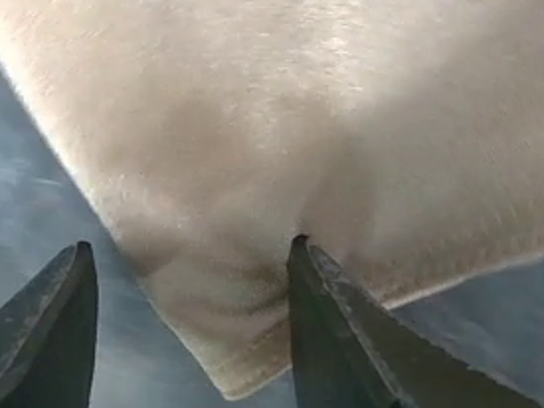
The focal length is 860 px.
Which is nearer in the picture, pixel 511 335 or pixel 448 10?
pixel 448 10

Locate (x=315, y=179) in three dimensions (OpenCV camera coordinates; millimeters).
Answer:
(7, -4, 151)

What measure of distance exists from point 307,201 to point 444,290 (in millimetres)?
31

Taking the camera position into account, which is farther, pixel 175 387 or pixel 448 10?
pixel 175 387

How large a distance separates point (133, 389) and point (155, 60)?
66 millimetres

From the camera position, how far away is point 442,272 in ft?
0.518

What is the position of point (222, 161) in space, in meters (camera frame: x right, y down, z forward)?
(-0.009, -0.008, 0.150)

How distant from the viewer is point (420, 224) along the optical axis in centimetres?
15.4

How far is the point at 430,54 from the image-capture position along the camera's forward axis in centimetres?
14.5

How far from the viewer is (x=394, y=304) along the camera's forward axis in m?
0.161

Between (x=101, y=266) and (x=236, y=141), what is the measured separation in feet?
0.123

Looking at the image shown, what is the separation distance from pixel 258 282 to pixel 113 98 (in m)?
0.042

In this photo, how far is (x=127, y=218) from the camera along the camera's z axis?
0.504ft

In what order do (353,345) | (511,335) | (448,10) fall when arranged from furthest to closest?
(511,335) → (448,10) → (353,345)

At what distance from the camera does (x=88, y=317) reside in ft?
0.419

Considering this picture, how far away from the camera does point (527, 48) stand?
14.4 centimetres

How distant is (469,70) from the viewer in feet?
0.478

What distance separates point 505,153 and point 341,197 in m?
0.029

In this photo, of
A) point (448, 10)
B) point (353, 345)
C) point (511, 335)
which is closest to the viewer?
point (353, 345)

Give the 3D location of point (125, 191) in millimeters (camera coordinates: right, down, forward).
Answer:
(-26, -2, 152)

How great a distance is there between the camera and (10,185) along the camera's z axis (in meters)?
0.159

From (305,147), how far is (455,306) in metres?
0.042
